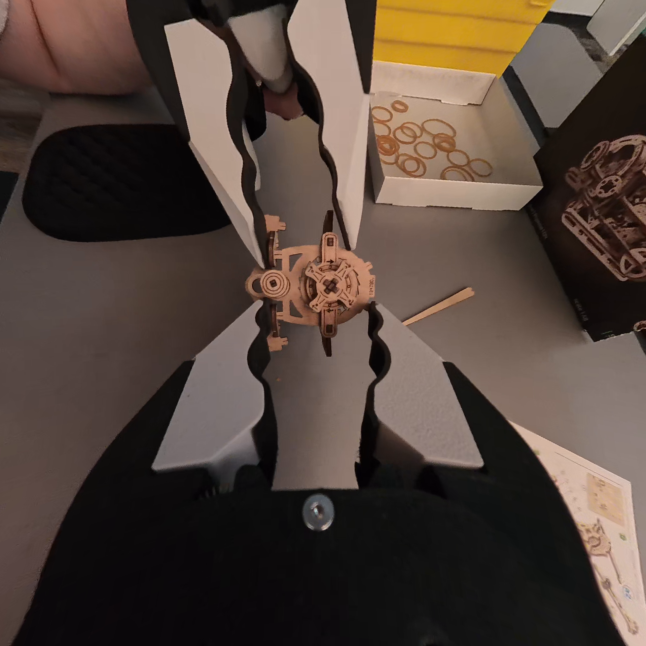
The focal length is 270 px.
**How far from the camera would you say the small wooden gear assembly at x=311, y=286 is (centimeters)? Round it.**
approximately 14cm

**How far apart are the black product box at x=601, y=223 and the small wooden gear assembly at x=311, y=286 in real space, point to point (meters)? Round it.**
approximately 0.27m

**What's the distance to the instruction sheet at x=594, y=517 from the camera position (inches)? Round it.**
approximately 8in

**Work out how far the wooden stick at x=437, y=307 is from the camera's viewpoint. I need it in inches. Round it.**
approximately 10in

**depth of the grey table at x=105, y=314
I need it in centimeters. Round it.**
approximately 22cm

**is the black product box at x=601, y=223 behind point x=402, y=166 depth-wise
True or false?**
false

